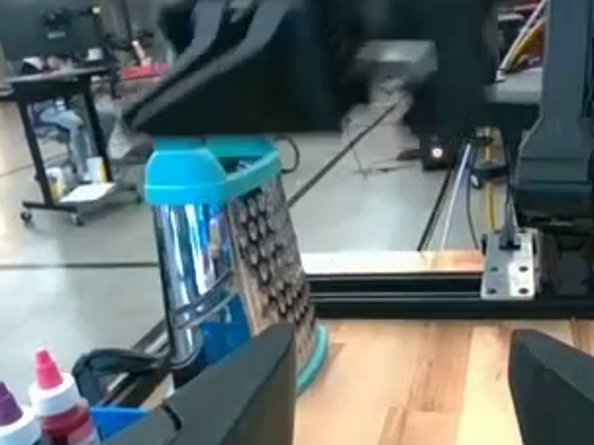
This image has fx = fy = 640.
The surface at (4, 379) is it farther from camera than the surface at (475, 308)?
yes
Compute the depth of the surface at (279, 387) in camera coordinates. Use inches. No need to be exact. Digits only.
3
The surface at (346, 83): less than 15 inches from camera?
yes
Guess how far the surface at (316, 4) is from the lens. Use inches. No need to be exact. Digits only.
10
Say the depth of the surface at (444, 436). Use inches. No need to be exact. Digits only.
18
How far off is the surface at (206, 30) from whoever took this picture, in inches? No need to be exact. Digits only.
11
